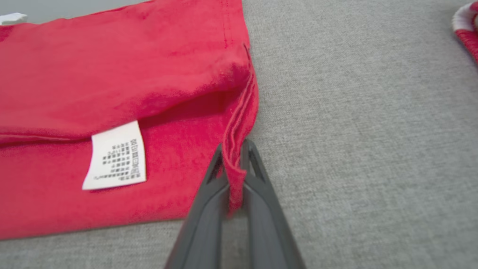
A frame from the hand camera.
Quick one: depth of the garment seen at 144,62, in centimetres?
Somewhere near 15.6 cm.
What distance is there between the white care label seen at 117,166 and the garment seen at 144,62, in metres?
0.080 m
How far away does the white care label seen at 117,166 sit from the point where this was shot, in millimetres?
I'd say 106 mm.
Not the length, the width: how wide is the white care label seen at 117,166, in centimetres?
I'd estimate 2.6 cm.
